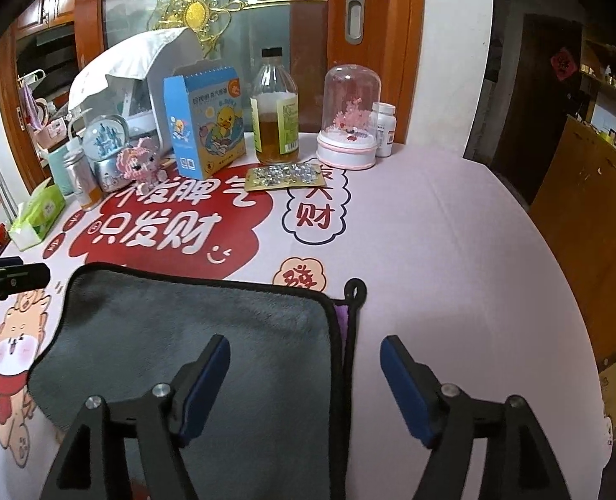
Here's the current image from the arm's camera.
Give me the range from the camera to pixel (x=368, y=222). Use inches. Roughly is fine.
12 in.
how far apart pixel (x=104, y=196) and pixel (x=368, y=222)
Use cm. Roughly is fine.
47 cm.
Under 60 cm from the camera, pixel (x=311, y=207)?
Yes.
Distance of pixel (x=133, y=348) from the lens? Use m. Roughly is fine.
0.17 m.
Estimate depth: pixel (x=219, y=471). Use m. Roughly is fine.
0.11 m.
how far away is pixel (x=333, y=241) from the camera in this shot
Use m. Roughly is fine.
0.28 m.
